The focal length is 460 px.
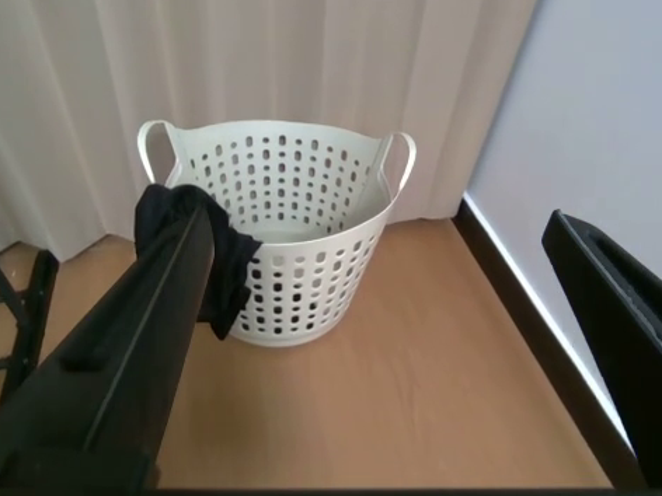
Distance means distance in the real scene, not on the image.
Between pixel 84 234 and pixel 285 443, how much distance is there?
0.649m

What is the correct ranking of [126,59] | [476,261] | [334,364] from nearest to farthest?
1. [126,59]
2. [334,364]
3. [476,261]

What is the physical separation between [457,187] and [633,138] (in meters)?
0.476

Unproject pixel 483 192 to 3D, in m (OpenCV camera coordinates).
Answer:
(0.383, -0.140, 1.132)

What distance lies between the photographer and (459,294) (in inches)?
42.55

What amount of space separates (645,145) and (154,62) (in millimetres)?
832

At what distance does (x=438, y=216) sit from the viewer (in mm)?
1222

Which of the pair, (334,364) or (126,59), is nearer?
(126,59)

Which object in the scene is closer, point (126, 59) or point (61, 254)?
point (126, 59)

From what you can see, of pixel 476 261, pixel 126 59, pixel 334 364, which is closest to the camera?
pixel 126 59

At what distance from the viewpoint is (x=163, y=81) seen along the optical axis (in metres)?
0.832

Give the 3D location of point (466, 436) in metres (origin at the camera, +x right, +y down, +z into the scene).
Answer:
(0.251, 0.351, 0.828)

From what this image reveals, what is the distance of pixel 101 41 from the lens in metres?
0.721

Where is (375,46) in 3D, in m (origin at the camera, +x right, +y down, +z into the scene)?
(0.082, -0.379, 0.848)

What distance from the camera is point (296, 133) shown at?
3.124 ft

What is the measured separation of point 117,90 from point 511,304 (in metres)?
0.917

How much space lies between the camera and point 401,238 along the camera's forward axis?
120.2cm

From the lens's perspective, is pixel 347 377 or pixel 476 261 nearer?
pixel 347 377

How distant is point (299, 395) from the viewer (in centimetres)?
86.0

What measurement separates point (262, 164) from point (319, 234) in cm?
21.8

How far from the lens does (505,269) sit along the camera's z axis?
105.4 centimetres

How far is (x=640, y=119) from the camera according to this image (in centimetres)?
69.7

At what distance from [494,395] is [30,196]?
98.8 centimetres
